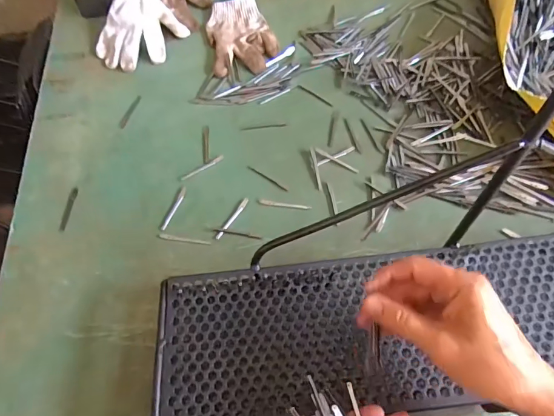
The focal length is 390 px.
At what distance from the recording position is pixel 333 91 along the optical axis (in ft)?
1.998

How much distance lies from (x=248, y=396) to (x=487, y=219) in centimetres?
35.3

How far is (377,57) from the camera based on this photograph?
2.096ft

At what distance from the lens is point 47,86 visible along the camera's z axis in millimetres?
653

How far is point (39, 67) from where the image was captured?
26.28 inches

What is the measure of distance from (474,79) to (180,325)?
1.795 feet

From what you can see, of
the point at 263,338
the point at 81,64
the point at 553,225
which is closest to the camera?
the point at 263,338

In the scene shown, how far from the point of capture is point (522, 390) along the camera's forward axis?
9.69 inches

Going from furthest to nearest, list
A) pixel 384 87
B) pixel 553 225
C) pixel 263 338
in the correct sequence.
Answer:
pixel 384 87 > pixel 553 225 > pixel 263 338

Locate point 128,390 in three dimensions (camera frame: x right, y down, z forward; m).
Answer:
(-0.154, 0.190, 0.411)

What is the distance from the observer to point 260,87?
626mm

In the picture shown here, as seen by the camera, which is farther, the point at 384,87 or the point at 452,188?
the point at 384,87

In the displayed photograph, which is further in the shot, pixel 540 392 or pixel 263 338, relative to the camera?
pixel 263 338

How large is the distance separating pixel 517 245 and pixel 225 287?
299 millimetres

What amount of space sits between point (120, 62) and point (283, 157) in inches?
13.11

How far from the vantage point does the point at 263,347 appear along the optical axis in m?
0.367

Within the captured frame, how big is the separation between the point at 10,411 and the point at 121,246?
0.657 ft

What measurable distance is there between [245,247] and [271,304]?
0.372 feet

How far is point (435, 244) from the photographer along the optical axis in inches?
18.62

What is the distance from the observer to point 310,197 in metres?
0.518

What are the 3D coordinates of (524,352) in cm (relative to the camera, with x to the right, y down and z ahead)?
(16.0, 9.3, 25.5)

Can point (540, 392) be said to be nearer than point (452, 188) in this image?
Yes

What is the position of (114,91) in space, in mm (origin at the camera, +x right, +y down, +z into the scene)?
(-263, -189, 638)
